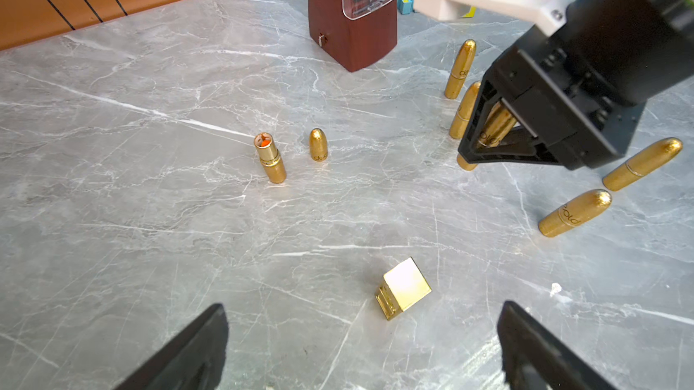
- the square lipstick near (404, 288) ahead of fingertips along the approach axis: 0.058 metres
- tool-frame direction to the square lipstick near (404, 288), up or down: Down
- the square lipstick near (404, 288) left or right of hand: Right
